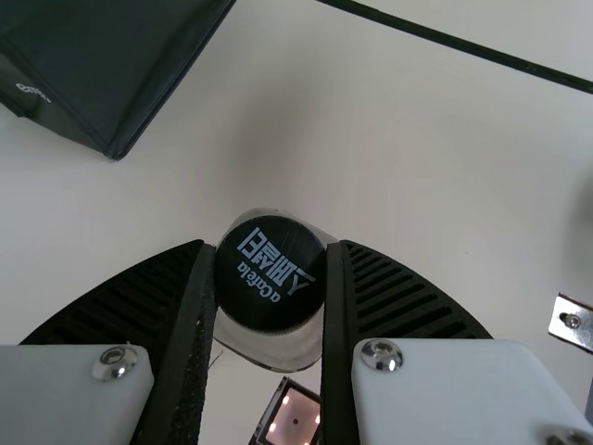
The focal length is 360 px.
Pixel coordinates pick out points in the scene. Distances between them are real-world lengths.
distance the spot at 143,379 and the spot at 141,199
Roughly 30.7 cm.
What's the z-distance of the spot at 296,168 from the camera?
The camera is 35.3 cm from the spot at 296,168.
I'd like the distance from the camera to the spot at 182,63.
I'd say 38.2 cm.
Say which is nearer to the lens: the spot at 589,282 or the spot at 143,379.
Closer: the spot at 143,379
